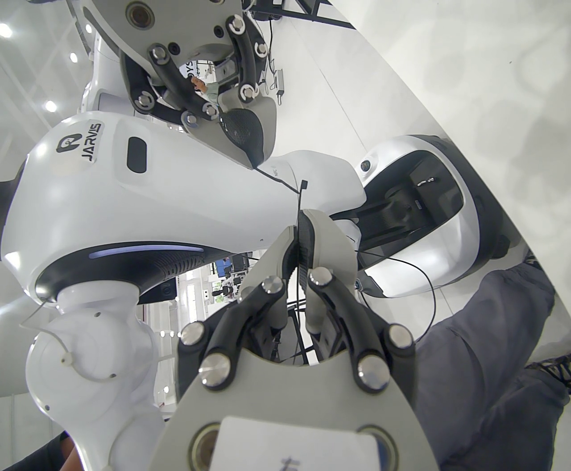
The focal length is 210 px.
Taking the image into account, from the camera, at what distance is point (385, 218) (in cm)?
88.6

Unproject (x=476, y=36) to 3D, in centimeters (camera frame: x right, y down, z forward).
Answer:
(21.8, -21.9, 22.1)

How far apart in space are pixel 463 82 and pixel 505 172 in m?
0.123

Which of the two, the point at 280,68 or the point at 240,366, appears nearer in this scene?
the point at 240,366

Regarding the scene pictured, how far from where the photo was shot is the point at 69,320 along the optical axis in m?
0.216

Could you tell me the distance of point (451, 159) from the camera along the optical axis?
2.169ft

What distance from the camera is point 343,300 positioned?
0.254 feet

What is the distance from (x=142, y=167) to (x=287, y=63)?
8.425 ft

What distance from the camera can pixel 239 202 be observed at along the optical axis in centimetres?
36.3

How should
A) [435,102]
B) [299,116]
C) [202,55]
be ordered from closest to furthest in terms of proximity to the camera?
[202,55] < [435,102] < [299,116]

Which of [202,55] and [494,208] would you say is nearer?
[202,55]

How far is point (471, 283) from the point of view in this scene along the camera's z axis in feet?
2.593

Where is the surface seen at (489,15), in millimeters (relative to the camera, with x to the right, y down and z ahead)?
(222, -231, 203)

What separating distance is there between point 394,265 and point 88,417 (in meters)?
0.843

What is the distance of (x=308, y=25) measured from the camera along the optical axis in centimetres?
182.9

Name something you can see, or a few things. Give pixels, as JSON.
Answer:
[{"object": "zip tie", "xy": [277, 179]}]

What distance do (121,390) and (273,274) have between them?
255 millimetres

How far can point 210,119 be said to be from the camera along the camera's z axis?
0.409ft
